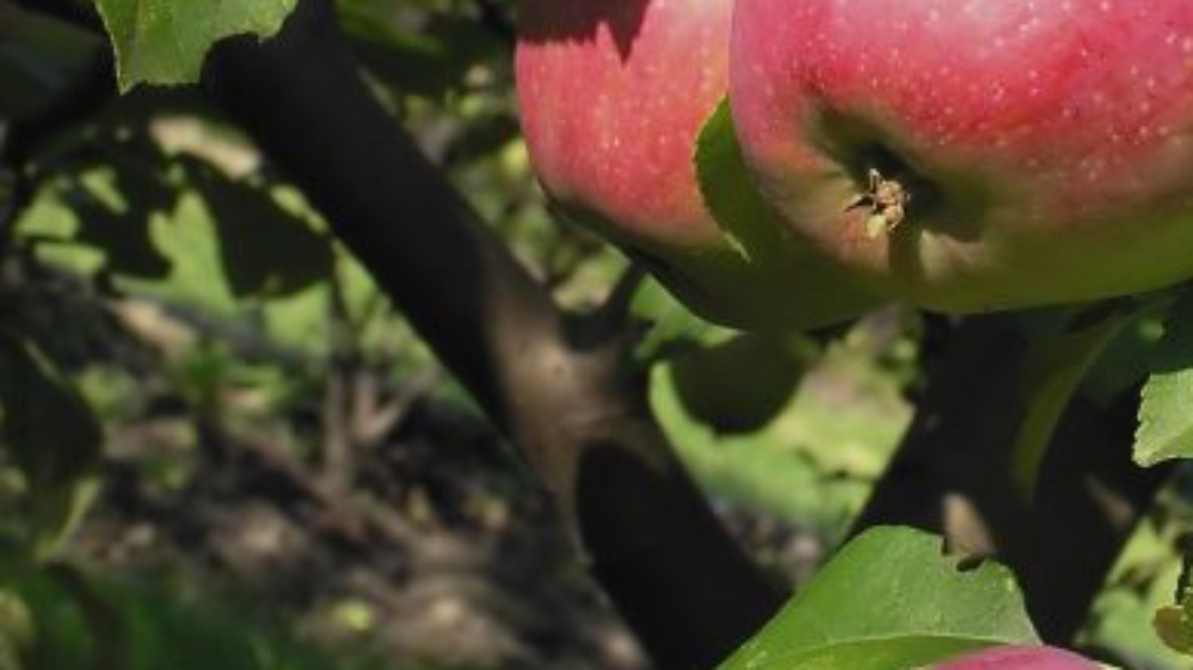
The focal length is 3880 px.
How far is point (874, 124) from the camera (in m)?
0.462
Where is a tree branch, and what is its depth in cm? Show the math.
Pixel: (502, 342)
Opposite edges: (250, 41), (736, 643)
Size in the image = √((736 - 250)² + (643 - 41)²) = 774 px
True size ≈ 15.4 cm
Distance from the camera = focal length × true size / size in the image = 3880 × 15.4 / 774 = 77.2 cm
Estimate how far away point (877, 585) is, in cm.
50.0
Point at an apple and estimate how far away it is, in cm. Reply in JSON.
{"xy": [1046, 13], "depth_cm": 45.0}
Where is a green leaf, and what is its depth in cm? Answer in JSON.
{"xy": [850, 640], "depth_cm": 49.2}
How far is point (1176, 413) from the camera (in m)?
0.474
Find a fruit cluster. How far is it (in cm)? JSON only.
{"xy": [1071, 4], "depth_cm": 44.9}
